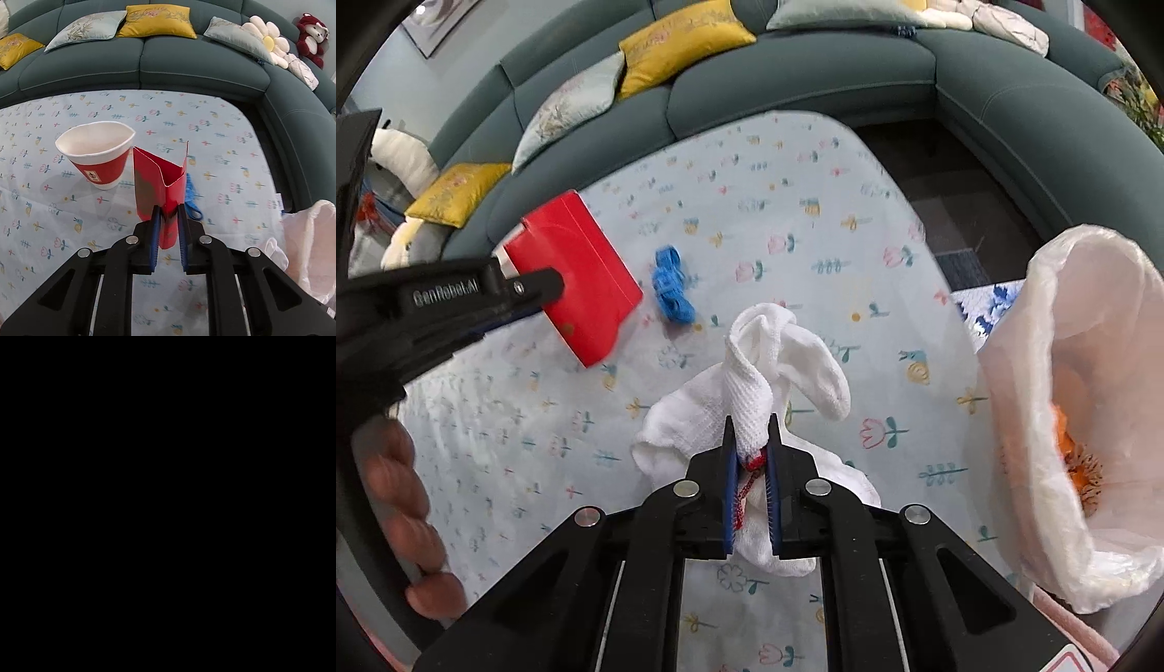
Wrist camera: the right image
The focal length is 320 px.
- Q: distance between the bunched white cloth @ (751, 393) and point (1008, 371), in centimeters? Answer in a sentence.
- The real-world distance between the bunched white cloth @ (751, 393) and point (1008, 371) is approximately 12 cm.
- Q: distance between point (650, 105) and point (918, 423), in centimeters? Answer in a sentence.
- The real-world distance between point (650, 105) and point (918, 423) is approximately 88 cm.
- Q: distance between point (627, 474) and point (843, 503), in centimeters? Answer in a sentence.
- The real-world distance between point (627, 474) and point (843, 503) is approximately 15 cm.
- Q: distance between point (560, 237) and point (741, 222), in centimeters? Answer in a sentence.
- The real-world distance between point (560, 237) and point (741, 222) is approximately 13 cm.
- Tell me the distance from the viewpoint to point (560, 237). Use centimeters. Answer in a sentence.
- The camera sees point (560, 237) at a depth of 15 cm.
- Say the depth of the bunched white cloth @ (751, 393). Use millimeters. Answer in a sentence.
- The range from the camera to the bunched white cloth @ (751, 393) is 108 mm.
